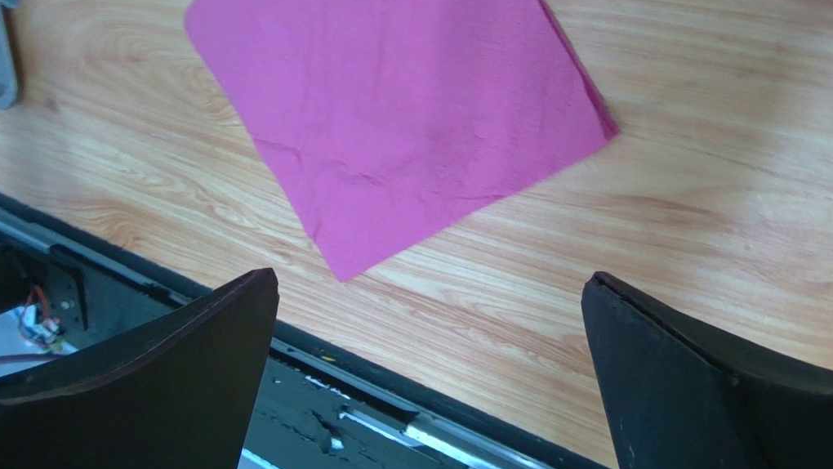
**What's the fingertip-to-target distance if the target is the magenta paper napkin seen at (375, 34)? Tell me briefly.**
I estimate 177 millimeters.

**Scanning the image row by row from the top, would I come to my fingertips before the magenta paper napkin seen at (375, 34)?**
No.

